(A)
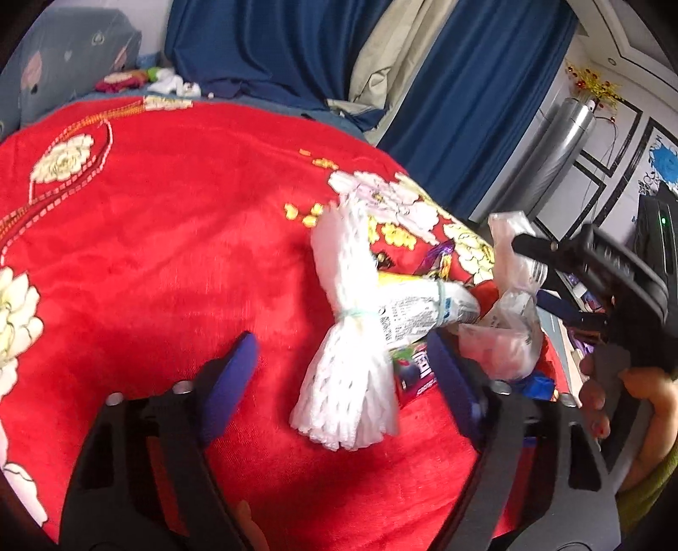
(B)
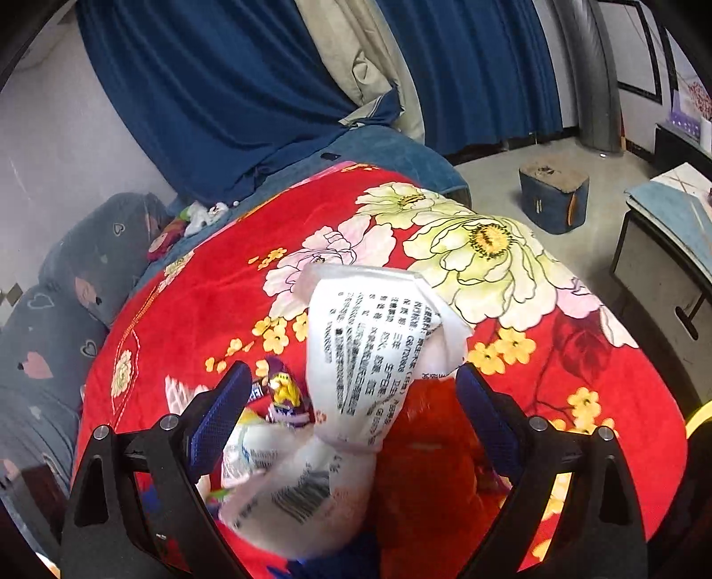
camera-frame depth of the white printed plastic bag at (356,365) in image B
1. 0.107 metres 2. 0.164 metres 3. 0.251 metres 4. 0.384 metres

1. 0.107 metres

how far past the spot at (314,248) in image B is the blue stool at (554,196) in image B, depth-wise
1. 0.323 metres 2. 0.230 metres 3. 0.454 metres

3. 0.454 metres

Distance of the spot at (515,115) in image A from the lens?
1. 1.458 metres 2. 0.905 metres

1. 1.458 metres

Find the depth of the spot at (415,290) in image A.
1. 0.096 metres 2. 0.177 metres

2. 0.177 metres

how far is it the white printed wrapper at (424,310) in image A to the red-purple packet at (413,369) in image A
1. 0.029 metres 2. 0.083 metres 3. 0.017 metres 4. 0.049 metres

4. 0.049 metres

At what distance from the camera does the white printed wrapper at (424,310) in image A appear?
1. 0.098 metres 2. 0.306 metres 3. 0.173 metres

3. 0.173 metres

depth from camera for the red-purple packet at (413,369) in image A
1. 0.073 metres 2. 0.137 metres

2. 0.137 metres

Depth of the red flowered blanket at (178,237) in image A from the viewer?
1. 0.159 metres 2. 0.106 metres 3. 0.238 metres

1. 0.159 metres

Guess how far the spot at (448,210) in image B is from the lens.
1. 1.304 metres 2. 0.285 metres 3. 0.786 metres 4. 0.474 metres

2. 0.285 metres

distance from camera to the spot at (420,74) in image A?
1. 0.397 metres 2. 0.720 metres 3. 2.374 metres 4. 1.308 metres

4. 1.308 metres

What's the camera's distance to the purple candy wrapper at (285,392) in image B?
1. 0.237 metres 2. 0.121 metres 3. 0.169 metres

3. 0.169 metres

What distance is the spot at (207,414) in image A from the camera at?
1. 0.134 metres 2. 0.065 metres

2. 0.065 metres

